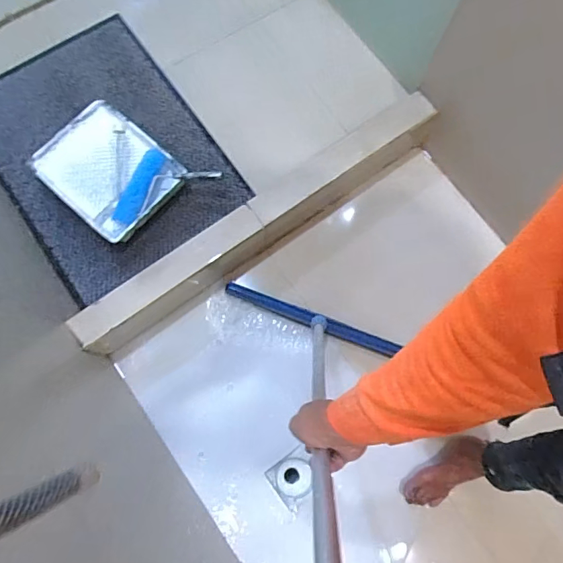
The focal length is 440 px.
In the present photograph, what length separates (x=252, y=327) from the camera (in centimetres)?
128.3

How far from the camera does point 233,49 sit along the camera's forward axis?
5.257ft

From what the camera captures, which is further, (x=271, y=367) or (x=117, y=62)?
(x=117, y=62)

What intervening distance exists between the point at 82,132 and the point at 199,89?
530 mm

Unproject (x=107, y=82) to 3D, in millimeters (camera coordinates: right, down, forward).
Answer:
(-560, -640, 1425)

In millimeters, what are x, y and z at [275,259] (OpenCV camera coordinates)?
(-19, -66, 1339)

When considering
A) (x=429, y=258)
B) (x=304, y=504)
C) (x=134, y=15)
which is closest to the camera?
(x=304, y=504)

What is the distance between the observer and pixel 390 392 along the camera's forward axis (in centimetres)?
42.7

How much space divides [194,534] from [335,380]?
537mm

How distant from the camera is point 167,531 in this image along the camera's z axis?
1.114 metres

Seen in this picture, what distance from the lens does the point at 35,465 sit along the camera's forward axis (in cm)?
103.6

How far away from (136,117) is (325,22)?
738 millimetres

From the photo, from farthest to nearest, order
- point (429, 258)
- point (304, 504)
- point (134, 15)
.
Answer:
1. point (134, 15)
2. point (429, 258)
3. point (304, 504)

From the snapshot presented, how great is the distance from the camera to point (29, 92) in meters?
1.412

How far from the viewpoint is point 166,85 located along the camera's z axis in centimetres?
146.4

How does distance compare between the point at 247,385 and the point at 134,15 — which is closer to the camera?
the point at 247,385

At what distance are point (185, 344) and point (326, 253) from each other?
0.508 m

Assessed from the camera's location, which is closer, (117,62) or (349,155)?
(349,155)

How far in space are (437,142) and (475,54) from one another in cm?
56.1

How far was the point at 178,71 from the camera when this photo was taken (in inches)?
63.77

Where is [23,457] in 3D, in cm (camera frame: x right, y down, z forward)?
(-60.0, 41.0, 102.7)

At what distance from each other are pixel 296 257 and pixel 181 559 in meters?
0.857

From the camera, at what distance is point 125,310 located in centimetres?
113.2
